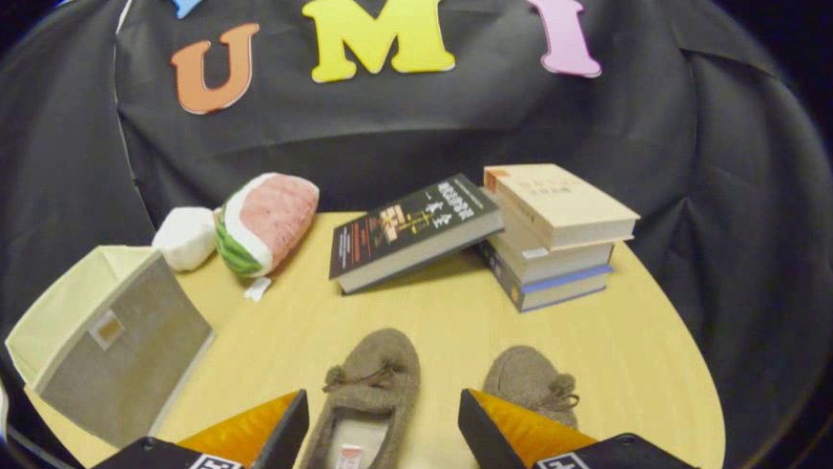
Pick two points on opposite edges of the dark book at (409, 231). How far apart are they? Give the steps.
Actual span ~ 26.2 cm
Opposite edges: (330, 265), (490, 198)
Apparent span = sqrt((490 - 330)**2 + (265 - 198)**2) = 173 px
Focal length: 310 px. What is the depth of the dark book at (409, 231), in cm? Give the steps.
Distance from the camera = focal length * actual span / apparent span = 310 * 26.2 / 173 = 46.9 cm
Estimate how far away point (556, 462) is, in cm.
6.2
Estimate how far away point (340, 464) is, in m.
0.209
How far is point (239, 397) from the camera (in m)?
0.285
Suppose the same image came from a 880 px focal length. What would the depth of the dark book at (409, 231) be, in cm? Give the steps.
Distance from the camera = focal length * actual span / apparent span = 880 * 26.2 / 173 = 133.3 cm
